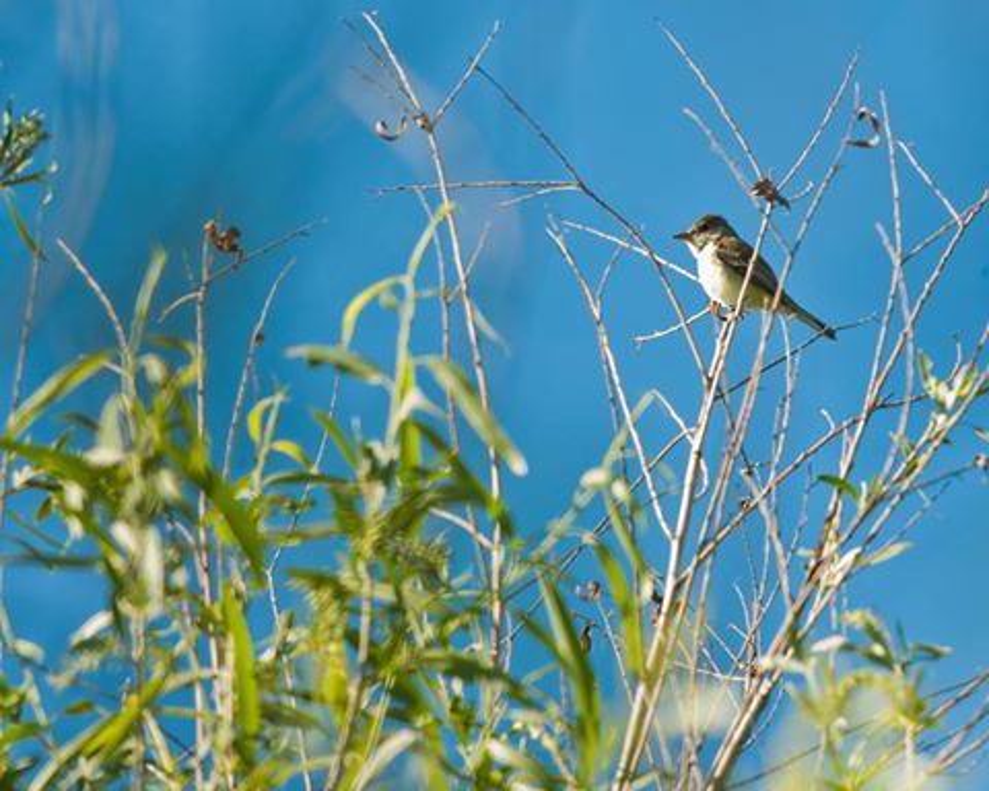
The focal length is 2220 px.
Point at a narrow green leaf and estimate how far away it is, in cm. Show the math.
Pixel: (242, 676)
Edge pixels: (227, 583), (252, 763)
Size in the image = sqrt((252 - 227)^2 + (763 - 583)^2) = 182 px
Physical size: about 10.5 cm
Depth = focal length * physical size / size in the image = 2220 * 10.5 / 182 = 128.1 cm
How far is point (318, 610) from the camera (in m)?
1.30
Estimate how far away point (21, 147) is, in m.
1.43
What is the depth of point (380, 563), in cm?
129.5
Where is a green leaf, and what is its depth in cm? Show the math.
Pixel: (575, 678)
Edge pixels: (549, 581), (590, 783)
Size in the image = sqrt((590 - 549)^2 + (783 - 581)^2) = 206 px
Physical size: about 12.0 cm
Depth = focal length * physical size / size in the image = 2220 * 12.0 / 206 = 129.3 cm
